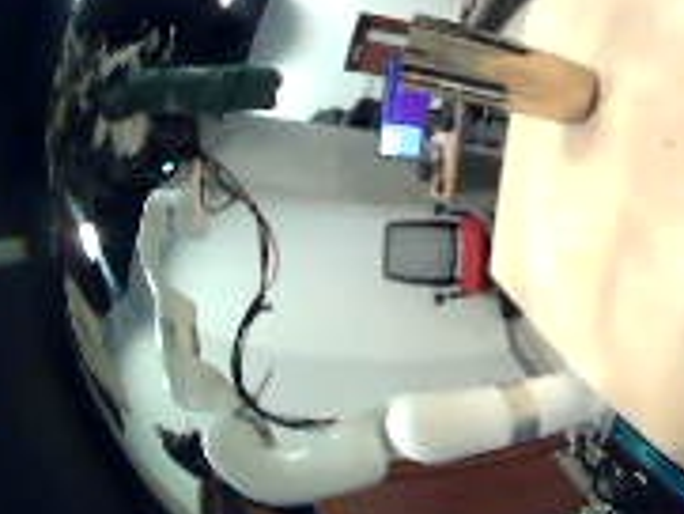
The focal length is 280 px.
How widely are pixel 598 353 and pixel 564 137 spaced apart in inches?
13.59

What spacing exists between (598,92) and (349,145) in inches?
88.20

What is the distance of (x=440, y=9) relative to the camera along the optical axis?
298.9 cm

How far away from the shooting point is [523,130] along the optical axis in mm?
494

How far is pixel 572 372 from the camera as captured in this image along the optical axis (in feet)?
1.159

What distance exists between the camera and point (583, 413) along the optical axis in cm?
32.0

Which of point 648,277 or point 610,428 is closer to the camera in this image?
point 648,277

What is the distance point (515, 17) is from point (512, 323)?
10.224 feet

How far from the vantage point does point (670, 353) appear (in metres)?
0.152

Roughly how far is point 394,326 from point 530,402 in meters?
1.820

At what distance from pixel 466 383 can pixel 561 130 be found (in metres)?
1.921

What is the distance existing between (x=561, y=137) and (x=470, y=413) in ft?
1.492

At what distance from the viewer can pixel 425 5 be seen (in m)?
3.022

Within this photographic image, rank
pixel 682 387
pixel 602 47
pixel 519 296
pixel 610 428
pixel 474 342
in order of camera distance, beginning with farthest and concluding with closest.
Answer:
pixel 474 342
pixel 519 296
pixel 610 428
pixel 602 47
pixel 682 387

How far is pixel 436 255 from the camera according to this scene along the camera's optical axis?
1.973 metres

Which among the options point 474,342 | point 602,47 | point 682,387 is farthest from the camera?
point 474,342

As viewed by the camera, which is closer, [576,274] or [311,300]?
[576,274]

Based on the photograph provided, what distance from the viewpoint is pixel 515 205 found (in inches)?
21.29

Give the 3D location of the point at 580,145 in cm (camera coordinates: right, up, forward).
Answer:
(32.0, 15.5, 28.7)

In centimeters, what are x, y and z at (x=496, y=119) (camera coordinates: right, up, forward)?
(114.9, 112.6, 194.9)

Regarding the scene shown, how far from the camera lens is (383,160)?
234.3 centimetres

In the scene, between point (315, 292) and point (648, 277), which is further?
point (315, 292)

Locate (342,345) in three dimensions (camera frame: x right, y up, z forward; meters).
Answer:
(-0.040, -0.564, 2.064)
